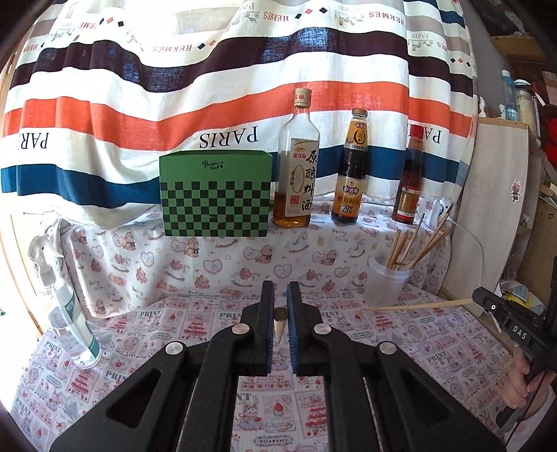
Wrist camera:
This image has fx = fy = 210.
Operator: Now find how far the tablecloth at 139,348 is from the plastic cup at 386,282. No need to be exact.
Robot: 18 in
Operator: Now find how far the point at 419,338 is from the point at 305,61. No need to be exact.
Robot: 23 in
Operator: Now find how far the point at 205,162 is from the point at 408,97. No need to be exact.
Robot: 16 in
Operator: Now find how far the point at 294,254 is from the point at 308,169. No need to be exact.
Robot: 6 in
